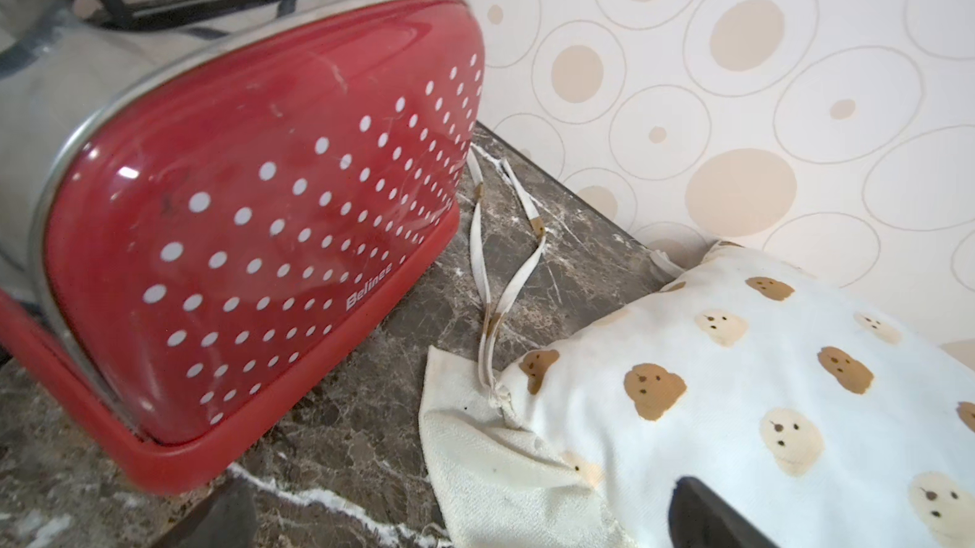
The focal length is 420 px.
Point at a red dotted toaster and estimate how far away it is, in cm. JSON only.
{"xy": [227, 168], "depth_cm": 12.6}
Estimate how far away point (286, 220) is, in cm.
16.0
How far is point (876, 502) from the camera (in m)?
0.24
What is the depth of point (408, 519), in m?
0.25
